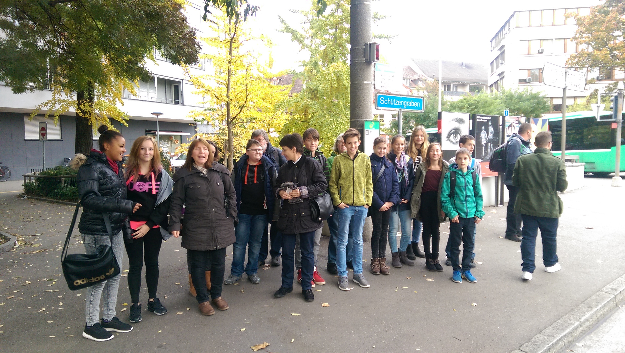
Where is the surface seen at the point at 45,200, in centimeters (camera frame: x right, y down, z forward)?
(-876, 78, 1259)

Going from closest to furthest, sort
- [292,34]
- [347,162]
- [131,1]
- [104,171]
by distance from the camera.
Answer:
[104,171], [347,162], [131,1], [292,34]

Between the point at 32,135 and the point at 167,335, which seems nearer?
the point at 167,335

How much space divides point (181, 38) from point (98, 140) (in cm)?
419

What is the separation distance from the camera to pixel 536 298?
4.41 m

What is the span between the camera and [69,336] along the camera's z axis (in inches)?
139

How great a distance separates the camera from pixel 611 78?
120 ft

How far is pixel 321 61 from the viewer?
13039 mm

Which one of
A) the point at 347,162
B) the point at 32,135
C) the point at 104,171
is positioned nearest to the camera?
the point at 104,171

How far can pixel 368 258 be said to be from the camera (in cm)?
586

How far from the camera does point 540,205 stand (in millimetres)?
5020

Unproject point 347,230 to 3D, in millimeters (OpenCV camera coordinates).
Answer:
(442, 677, 4781)

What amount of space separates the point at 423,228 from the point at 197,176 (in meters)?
3.21

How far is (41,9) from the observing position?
6410 millimetres

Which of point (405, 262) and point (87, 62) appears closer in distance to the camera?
point (405, 262)

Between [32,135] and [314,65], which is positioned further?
[32,135]

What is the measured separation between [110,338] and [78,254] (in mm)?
851

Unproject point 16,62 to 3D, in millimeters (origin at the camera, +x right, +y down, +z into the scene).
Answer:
(-4770, -1833, 6172)

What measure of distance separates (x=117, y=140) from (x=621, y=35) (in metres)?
31.8

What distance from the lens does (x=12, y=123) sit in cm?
2236

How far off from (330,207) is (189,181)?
1.64m

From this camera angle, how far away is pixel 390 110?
640cm

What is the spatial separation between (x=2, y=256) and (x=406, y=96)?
7.17 m
